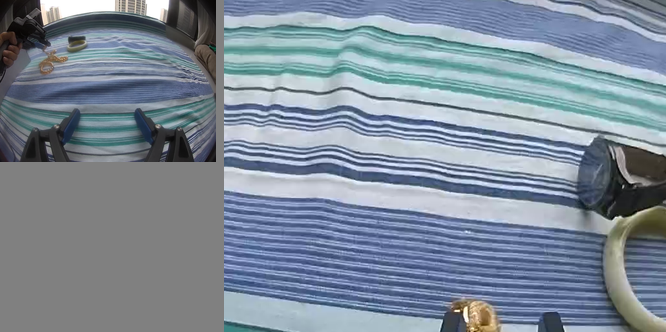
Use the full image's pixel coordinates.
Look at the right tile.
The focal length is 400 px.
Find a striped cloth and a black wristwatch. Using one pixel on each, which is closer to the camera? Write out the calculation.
Striped cloth: pixel (374, 86), depth ≈ 22.0 cm
Black wristwatch: pixel (629, 177), depth ≈ 18.1 cm
Compare the depths: 18.1 < 22.0
Answer: black wristwatch
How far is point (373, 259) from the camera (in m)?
0.178
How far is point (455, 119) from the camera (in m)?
0.223
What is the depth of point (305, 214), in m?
0.178
